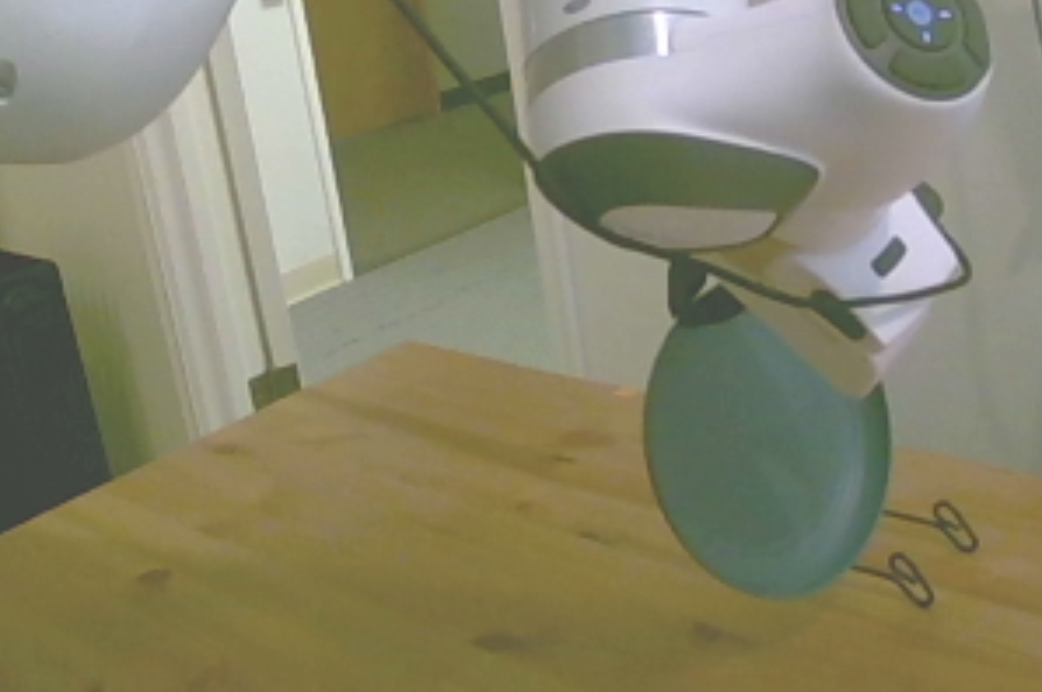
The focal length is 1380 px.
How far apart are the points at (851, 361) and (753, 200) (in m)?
0.188
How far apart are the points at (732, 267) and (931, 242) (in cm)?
10.8
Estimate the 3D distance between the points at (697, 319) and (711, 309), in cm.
2.4
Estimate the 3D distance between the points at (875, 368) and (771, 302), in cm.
6.8
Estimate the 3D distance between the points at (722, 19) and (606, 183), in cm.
7.5
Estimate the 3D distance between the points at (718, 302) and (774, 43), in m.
0.279
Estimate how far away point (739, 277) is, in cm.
70.4
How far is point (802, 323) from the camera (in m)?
0.689
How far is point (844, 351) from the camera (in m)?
0.678
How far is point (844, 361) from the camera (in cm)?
68.5
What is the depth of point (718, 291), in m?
0.748
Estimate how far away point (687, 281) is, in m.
0.767
